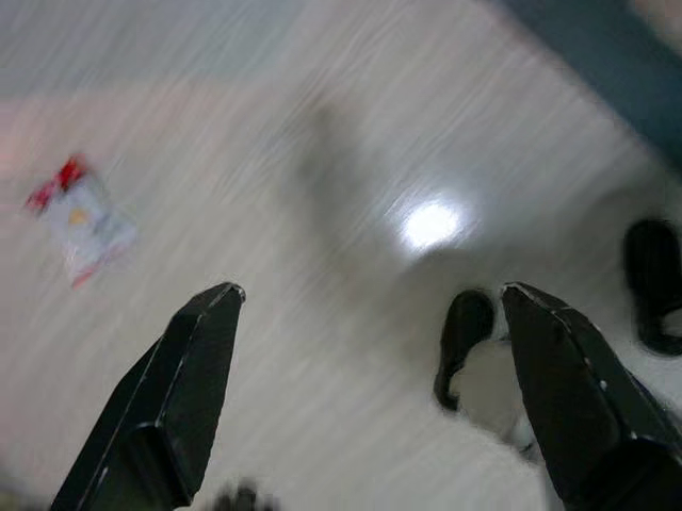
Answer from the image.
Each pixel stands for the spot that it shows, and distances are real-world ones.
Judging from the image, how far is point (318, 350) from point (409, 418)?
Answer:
17.7 cm
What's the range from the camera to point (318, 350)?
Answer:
66.5 cm
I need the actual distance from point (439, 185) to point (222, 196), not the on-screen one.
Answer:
31.8 cm
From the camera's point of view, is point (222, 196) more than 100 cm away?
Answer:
no
